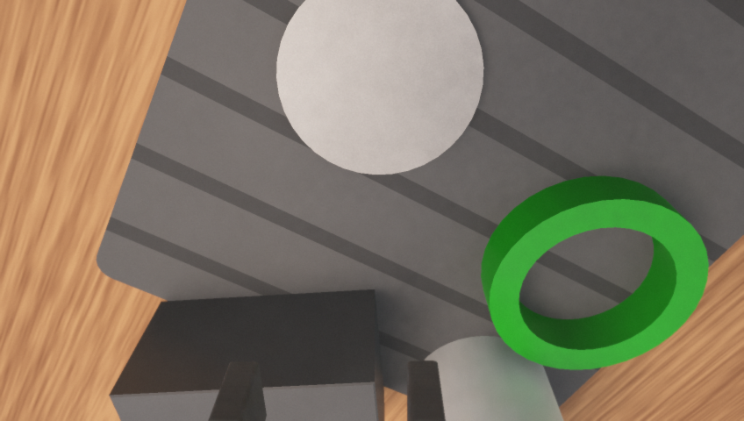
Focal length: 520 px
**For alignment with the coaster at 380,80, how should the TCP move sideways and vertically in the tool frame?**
0.5 inches right and 2.5 inches up.

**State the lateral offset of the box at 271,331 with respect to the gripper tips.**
1.6 inches left, more or less.

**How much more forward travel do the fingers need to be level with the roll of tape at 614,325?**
4.5 inches ahead.

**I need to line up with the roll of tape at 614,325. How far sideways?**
5.5 inches right or so.

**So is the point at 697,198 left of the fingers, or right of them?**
Confirmed: right.

